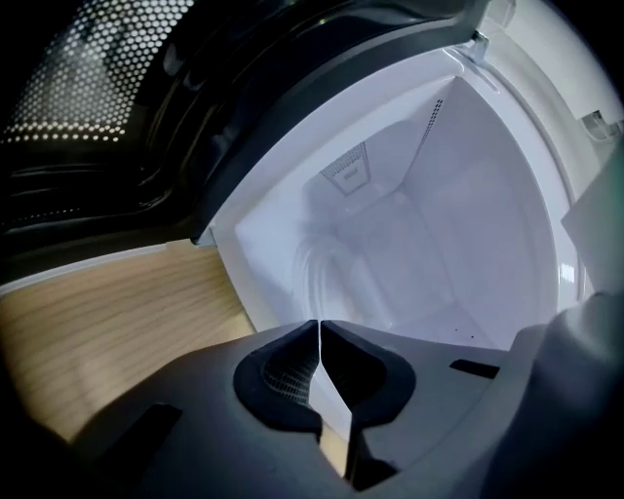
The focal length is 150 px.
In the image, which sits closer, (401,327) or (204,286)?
(204,286)

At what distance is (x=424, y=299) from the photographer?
0.890ft

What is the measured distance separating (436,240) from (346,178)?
211 mm

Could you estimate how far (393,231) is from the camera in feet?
0.925

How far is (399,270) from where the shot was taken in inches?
11.41

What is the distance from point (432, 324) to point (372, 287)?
0.171m

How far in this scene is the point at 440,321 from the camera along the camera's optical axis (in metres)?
0.254

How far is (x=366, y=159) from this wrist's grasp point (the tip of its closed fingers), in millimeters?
172

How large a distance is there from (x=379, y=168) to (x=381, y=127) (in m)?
0.134

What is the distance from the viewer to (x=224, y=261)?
0.364ft

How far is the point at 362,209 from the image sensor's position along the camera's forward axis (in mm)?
291

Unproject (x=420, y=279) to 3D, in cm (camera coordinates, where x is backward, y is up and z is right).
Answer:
(-27.1, -6.6, 22.4)

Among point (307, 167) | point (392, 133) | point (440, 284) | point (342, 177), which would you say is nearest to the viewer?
point (307, 167)

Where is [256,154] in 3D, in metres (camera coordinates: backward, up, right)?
(-0.065, 0.048, -0.030)

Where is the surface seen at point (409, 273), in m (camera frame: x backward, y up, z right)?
(-0.282, -0.054, 0.200)

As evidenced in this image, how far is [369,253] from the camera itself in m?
0.311

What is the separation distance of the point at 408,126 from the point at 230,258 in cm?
17.7

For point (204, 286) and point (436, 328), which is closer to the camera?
point (204, 286)

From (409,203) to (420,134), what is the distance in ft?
0.628

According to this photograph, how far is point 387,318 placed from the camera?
1.008 ft

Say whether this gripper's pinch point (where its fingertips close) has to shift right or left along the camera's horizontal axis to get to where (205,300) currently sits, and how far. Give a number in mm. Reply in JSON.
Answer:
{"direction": "left", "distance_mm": 97}

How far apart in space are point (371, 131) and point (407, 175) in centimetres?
19.2

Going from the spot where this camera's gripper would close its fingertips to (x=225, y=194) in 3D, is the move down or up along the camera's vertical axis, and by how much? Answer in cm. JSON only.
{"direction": "up", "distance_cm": 8.6}

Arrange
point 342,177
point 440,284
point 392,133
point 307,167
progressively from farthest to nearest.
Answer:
point 440,284, point 342,177, point 392,133, point 307,167

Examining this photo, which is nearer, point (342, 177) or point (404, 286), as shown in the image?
point (342, 177)

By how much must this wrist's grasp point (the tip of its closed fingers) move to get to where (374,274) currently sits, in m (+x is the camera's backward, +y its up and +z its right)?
(-0.203, -0.005, 0.125)

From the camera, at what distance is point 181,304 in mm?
83
